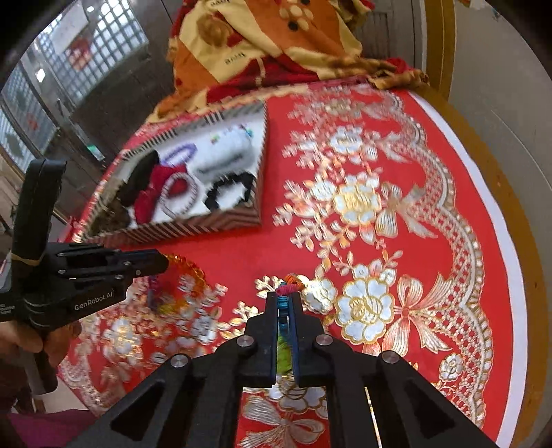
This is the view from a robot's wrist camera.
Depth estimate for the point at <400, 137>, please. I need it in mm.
239mm
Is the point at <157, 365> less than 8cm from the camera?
Nope
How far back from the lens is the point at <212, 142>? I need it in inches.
12.4in
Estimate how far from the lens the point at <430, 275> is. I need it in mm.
152mm
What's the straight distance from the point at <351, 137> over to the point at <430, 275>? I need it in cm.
20.8cm
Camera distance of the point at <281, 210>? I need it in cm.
22.1cm
